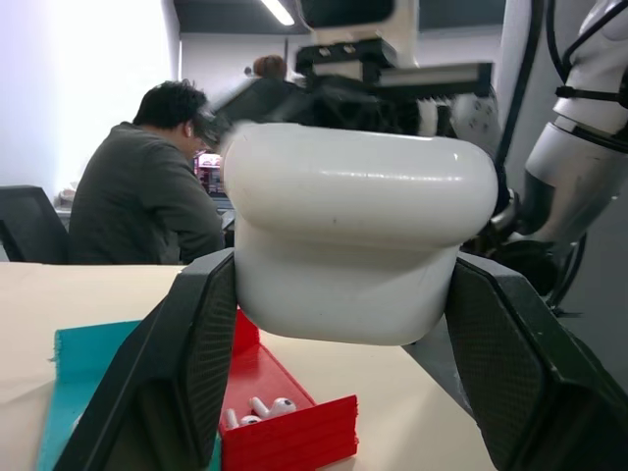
Are the camera and pixel <307, 269> separated by more than 3.7 cm?
Options: No | Yes

Yes

Estimate how far from the lens the seated person located at <147, 191> is.
Options: 191.3 cm | 89.5 cm | 130.8 cm

89.5 cm

Do you think the red tray located at <286, 428> or pixel <43, 231> is closer to the camera?
Options: the red tray located at <286, 428> | pixel <43, 231>

the red tray located at <286, 428>

Estimate the distance from the camera to pixel <451, 317>.
Options: 15.2 cm | 41.7 cm | 9.2 cm | 25.2 cm

9.2 cm

Where along the depth axis is pixel <601, 149>, counting from the camera?
Options: 28.4 cm | 94.8 cm | 51.9 cm

28.4 cm

